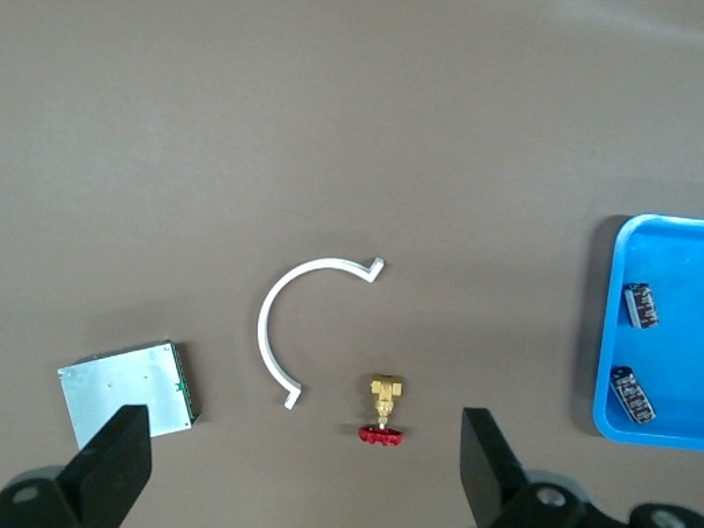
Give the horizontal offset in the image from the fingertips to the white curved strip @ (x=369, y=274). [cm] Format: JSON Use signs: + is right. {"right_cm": 4.3}
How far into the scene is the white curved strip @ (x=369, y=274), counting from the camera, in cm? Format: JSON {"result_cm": 59.1}
